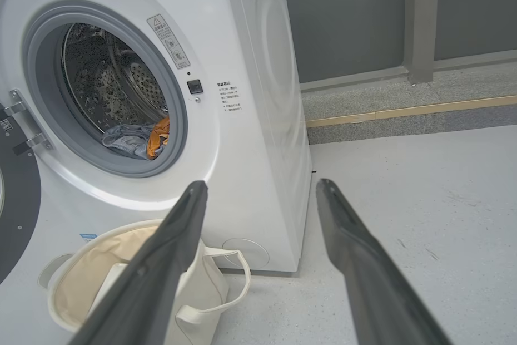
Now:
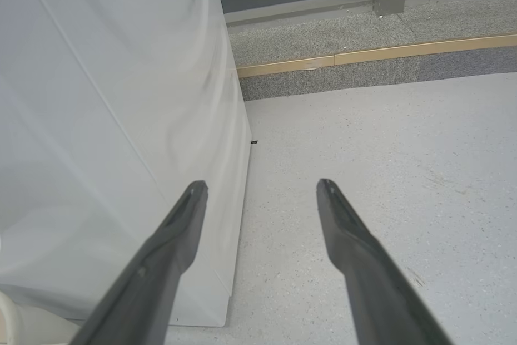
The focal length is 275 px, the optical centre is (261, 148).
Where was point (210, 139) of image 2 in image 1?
[293, 153]
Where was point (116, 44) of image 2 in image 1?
[269, 97]
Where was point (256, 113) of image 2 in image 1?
[315, 153]
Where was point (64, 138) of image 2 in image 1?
[260, 126]
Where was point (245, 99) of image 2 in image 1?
[309, 143]
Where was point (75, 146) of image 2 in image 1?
[262, 130]
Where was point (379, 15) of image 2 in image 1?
[412, 84]
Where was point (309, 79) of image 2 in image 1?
[357, 129]
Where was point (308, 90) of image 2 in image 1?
[356, 138]
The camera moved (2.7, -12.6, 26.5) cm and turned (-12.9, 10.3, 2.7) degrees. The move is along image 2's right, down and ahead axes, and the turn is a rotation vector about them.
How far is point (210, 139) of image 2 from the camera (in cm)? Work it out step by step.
Match in image 1: (293, 153)
Lens distortion: small
Corrected for the turn = (293, 153) rotated by (12.9, -10.3, -2.7) degrees = (242, 90)
Disparity in y = 90 - 139 = -49 px
Pixels from centre = 90 - 148 = -58 px
Depth = (focal length * move down - pixels from centre * move ahead) / disparity = (275 * (-12.6) - (-58) * 26.5) / (-49) = (-3465 - (-1537)) / (-49) = -1928 / (-49) = 39.3 cm
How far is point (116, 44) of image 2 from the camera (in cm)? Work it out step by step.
Match in image 1: (269, 97)
Lens distortion: small
Corrected for the turn = (269, 97) rotated by (12.9, -10.3, -2.7) degrees = (214, 29)
Disparity in x = 214 - 116 = 98 px
Pixels from centre = 214 - 261 = -47 px
Depth = (focal length * move right - pixels from centre * move ahead) / disparity = (275 * 2.7 - (-47) * 26.5) / 98 = (742.5 - (-1245.5)) / 98 = 1988 / 98 = 20.3 cm
